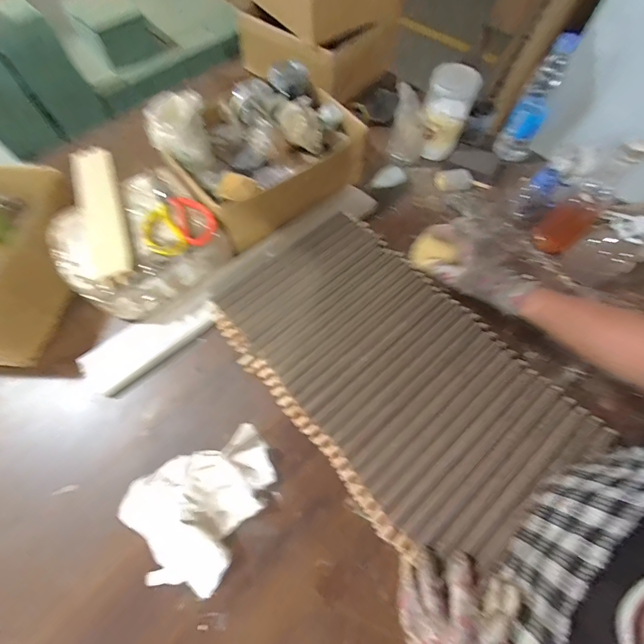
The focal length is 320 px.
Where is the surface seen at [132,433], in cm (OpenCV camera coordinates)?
(-28.4, 16.7, 47.9)

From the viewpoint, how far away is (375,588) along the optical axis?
1.306ft

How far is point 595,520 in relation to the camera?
23.2 cm

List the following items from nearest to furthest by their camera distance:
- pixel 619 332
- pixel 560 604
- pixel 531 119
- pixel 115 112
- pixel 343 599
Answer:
pixel 560 604 → pixel 619 332 → pixel 343 599 → pixel 531 119 → pixel 115 112

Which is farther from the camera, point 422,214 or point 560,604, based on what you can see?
point 422,214

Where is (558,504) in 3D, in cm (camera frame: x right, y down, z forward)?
(19.9, 15.4, 27.0)

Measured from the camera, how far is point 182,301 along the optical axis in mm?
554

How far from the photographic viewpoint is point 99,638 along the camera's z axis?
1.305ft

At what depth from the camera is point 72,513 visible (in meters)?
0.44

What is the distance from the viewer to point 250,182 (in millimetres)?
538

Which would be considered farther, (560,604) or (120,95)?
(120,95)

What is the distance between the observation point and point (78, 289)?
0.48 m

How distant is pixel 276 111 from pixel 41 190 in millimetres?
433

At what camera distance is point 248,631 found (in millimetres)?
384

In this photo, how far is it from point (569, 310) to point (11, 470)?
77.7cm

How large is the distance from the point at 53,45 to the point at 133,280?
823 mm

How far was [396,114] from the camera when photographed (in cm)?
66.4

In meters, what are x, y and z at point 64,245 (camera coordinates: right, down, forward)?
(-0.398, -0.118, 0.496)

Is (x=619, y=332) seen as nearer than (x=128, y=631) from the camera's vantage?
Yes

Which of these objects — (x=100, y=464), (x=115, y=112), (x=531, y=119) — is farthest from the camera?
(x=115, y=112)

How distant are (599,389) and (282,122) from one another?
0.70 metres

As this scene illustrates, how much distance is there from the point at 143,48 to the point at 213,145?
3.221ft

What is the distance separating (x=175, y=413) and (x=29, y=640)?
0.30 m
